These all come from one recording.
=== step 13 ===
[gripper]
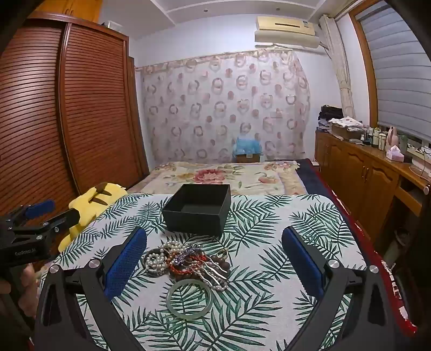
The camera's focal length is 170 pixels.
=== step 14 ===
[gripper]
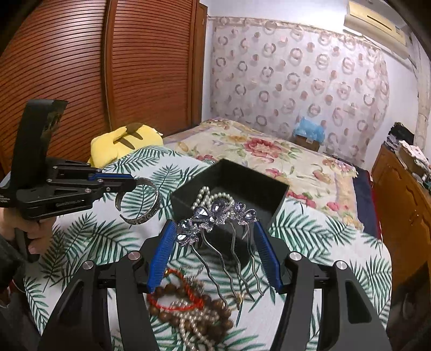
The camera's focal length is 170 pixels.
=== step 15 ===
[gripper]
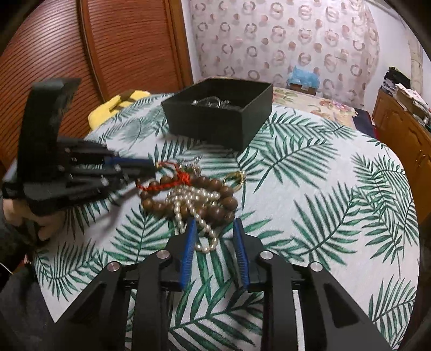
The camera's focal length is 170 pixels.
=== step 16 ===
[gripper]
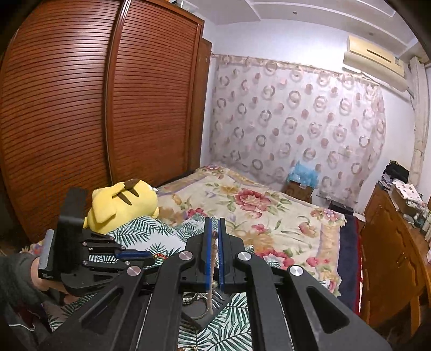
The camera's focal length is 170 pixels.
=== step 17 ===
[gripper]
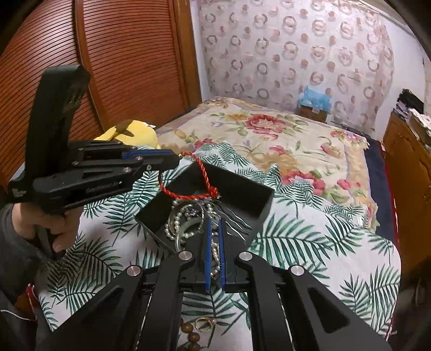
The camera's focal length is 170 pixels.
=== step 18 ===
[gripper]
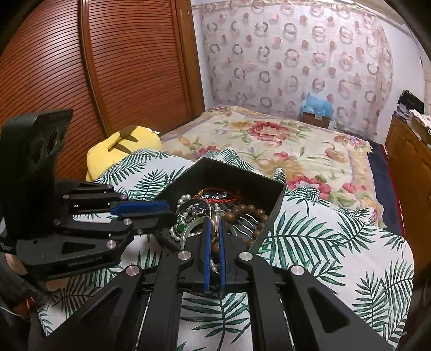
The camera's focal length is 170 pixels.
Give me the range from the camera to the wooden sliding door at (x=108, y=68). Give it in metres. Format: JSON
{"value_m": 0.59}
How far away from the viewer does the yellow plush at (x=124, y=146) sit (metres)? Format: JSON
{"value_m": 0.63}
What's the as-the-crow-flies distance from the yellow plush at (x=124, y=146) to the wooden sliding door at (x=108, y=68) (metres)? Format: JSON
{"value_m": 0.49}
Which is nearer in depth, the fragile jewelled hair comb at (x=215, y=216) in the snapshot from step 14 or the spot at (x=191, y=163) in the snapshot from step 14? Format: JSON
{"value": "fragile jewelled hair comb at (x=215, y=216) in the snapshot from step 14"}
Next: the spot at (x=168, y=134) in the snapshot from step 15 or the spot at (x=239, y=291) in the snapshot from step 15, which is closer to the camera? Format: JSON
{"value": "spot at (x=239, y=291) in the snapshot from step 15"}
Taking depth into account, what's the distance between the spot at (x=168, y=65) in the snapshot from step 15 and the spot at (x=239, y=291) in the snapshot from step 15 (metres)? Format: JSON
{"value_m": 1.42}
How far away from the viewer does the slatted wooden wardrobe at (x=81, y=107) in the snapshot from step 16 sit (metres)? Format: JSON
{"value_m": 0.59}
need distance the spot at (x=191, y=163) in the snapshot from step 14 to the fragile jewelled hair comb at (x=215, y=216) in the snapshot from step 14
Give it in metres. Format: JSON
{"value_m": 0.27}
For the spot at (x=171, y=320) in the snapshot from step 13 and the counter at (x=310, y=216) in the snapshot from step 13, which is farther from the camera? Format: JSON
{"value": "counter at (x=310, y=216) in the snapshot from step 13"}
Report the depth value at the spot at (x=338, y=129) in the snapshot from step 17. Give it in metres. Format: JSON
{"value_m": 0.91}
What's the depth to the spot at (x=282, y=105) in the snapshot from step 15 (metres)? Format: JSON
{"value_m": 0.93}
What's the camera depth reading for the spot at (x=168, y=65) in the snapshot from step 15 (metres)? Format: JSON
{"value_m": 1.03}
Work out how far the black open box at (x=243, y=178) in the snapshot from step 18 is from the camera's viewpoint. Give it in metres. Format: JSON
{"value_m": 0.22}
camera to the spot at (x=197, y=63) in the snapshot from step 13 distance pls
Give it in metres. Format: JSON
{"value_m": 1.81}
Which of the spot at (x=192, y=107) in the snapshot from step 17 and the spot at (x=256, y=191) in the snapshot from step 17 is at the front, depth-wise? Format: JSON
{"value": "spot at (x=256, y=191) in the snapshot from step 17"}
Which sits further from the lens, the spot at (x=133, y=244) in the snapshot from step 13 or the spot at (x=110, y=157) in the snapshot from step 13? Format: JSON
{"value": "spot at (x=110, y=157) in the snapshot from step 13"}
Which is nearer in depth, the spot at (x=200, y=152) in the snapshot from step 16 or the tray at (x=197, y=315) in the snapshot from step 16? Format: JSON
{"value": "tray at (x=197, y=315) in the snapshot from step 16"}
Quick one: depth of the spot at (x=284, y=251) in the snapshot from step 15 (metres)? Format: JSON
{"value_m": 0.12}
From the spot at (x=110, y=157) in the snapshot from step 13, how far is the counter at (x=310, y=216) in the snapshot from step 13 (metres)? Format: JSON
{"value_m": 1.26}
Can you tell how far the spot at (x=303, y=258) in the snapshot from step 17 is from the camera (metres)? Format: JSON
{"value_m": 0.18}
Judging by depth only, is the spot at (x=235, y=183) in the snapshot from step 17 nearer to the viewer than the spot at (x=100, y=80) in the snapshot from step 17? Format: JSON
{"value": true}
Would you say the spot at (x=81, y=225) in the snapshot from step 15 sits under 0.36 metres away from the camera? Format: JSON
{"value": true}
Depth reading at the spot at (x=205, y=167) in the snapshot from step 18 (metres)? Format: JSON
{"value_m": 0.25}
